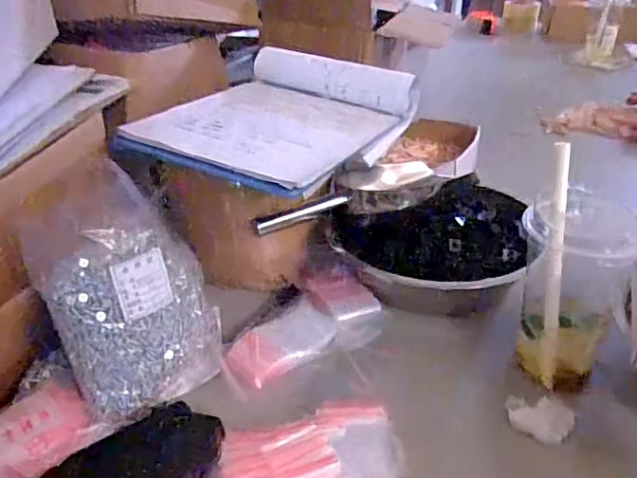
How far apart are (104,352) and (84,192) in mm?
148

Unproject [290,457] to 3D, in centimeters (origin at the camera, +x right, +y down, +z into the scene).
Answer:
(-2.1, 16.8, 43.3)

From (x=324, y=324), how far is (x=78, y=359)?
0.232m

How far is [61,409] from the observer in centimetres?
45.2

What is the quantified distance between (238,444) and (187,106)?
1.279ft

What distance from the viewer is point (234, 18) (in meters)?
0.790

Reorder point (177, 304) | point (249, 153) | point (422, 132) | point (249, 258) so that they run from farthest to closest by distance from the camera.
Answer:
point (422, 132)
point (249, 258)
point (249, 153)
point (177, 304)

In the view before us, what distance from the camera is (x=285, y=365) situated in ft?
1.741

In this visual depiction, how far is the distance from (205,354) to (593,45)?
1.319 m

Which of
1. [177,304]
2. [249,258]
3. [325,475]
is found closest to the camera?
[325,475]

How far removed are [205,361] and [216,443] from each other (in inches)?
4.14

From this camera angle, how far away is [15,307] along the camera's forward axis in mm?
452

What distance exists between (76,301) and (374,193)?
326 mm

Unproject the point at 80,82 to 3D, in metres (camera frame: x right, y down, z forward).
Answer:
(-0.239, -0.157, 0.566)

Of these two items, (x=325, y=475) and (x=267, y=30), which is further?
(x=267, y=30)

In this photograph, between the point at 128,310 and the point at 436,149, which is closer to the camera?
the point at 128,310

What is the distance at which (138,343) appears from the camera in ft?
1.529

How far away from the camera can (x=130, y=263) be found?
450 mm

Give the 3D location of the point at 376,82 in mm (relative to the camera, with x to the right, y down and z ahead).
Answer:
(73, -195, 706)

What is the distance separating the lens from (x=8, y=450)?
0.421 metres

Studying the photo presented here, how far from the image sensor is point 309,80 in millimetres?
728

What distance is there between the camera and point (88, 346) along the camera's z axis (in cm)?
45.3

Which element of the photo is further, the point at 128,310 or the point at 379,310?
the point at 379,310
